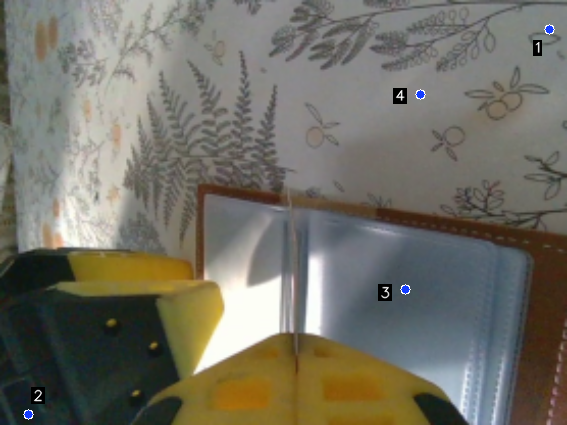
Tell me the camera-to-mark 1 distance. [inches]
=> 3.5 inches
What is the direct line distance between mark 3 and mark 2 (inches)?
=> 5.0 inches
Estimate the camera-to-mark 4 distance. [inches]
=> 4.4 inches
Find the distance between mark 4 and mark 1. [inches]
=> 1.4 inches
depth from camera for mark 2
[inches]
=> 4.8 inches
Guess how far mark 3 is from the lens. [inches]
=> 4.4 inches
